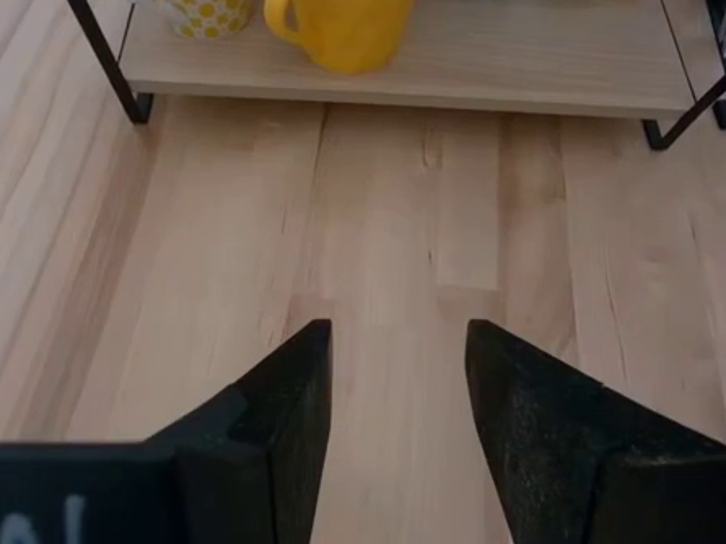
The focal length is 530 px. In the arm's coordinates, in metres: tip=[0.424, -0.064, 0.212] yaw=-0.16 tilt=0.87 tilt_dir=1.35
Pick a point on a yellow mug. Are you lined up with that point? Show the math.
Yellow mug: at (342, 7)
Where the gripper would land, going straight down: (352, 483)
Offset right in the image ≈ -0.014 m
Offset up in the image ≈ 0.243 m
Image right, in the arm's axes = (cos(yaw), sin(yaw)) = (cos(-0.16), sin(-0.16)) = (0.987, -0.159)
Image up, in the arm's axes = (-sin(yaw), cos(yaw)) = (0.159, 0.987)
Move = offset right · image right + offset up · image up = -0.014 · (0.987, -0.159) + 0.243 · (0.159, 0.987) = (0.025, 0.242) m
Target = tip + move = (0.424, -0.064) + (0.025, 0.242) = (0.449, 0.178) m
Length of the move = √(0.025² + 0.242²) = 0.243 m
Lined up (within 0.02 m)? 0.243 ≥ 0.02, so no
